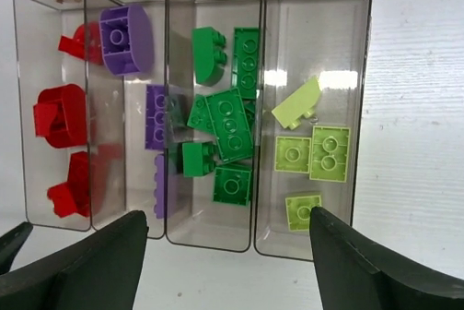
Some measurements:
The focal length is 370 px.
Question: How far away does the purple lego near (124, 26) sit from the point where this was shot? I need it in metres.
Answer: In this image, the depth of the purple lego near (124, 26) is roughly 0.333 m.

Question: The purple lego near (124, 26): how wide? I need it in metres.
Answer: The width across the purple lego near (124, 26) works out to 0.047 m.

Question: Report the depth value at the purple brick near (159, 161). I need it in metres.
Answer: From the lens, the purple brick near (159, 161) is about 0.345 m away.

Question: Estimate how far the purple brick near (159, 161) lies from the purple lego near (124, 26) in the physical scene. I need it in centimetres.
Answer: The straight-line distance between the purple lego near (124, 26) and the purple brick near (159, 161) is 12.9 cm.

